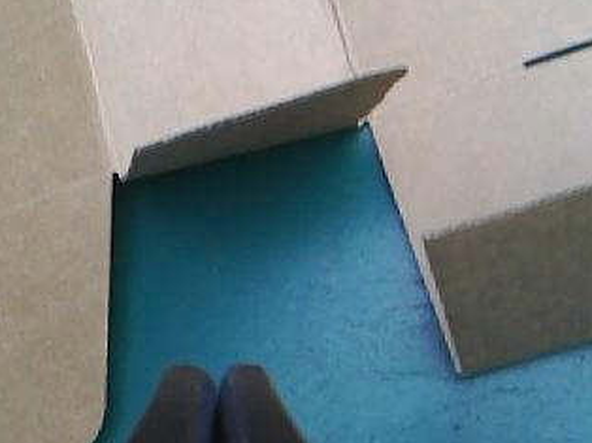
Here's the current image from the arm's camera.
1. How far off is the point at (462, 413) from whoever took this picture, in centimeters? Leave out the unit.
33.2
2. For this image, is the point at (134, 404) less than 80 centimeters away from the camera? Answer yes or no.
yes
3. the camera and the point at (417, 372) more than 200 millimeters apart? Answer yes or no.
yes
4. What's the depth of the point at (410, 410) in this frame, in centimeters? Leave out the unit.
33.4
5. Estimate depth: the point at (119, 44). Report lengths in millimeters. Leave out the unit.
382
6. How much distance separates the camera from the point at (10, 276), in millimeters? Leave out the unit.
365
